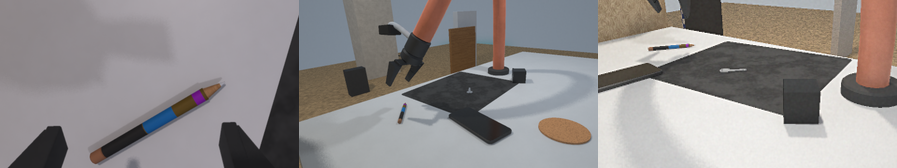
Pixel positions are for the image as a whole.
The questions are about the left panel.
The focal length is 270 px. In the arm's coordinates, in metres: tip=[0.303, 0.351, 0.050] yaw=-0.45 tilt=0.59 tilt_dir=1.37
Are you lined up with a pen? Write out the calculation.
Pen: pixel (154, 123)
Going straight down, the gripper lands at: (167, 110)
Gap right in the image ~ -0.009 m
Gap up in the image ~ -0.009 m
Image right, in the arm's axes = (cos(yaw), sin(yaw)) = (cos(-0.45), sin(-0.45)) = (0.900, -0.435)
Image up, in the arm's axes = (-sin(yaw), cos(yaw)) = (0.435, 0.900)
Move = gap right * image right + gap up * image up = -0.009 * (0.900, -0.435) + (-0.009) * (0.435, 0.900) = (-0.012, -0.004) m
New position = tip + move = (0.303, 0.351) + (-0.012, -0.004) = (0.291, 0.347) m
Length of the move = sqrt((-0.012)**2 + (-0.004)**2) = 0.013 m
Lined up (within 0.02 m)? 0.013 < 0.02, so yes
